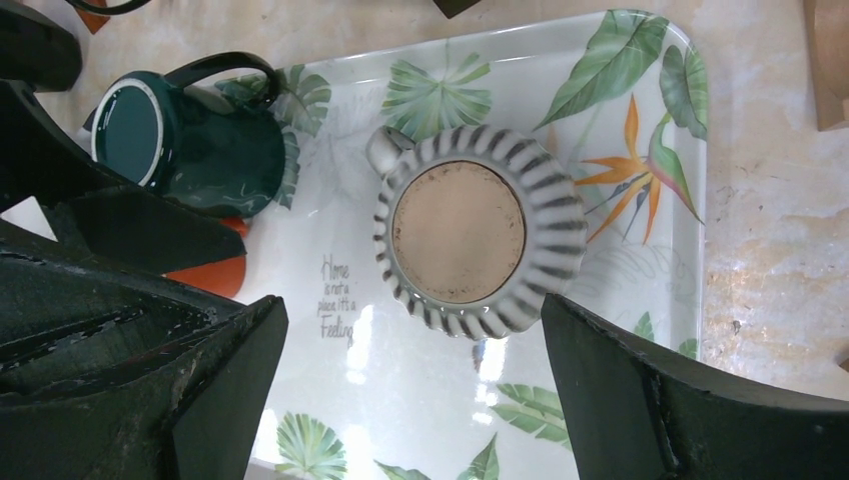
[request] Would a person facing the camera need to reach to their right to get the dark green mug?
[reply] Yes
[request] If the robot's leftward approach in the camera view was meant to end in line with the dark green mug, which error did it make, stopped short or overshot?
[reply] Stopped short
